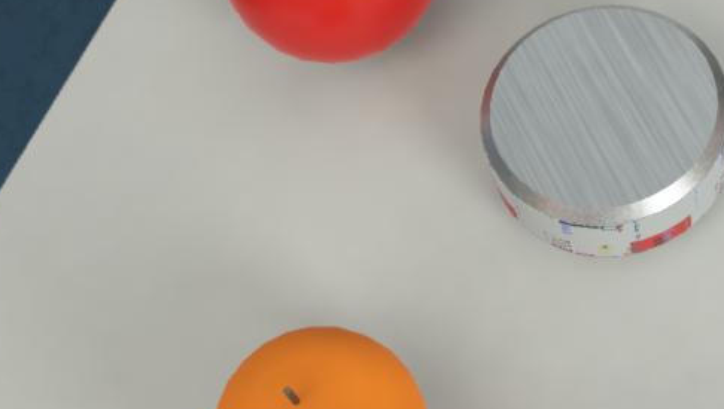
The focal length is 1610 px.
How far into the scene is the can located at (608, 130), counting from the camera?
Approximately 21.0 inches

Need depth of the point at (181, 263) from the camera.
Approximately 23.2 inches

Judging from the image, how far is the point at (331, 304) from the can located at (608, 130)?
Approximately 4.6 inches

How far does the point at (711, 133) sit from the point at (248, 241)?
Approximately 6.8 inches

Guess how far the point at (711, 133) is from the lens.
Approximately 20.7 inches

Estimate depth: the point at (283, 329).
Approximately 22.4 inches

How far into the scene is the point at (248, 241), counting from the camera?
Approximately 23.1 inches

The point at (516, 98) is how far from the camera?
Approximately 21.5 inches

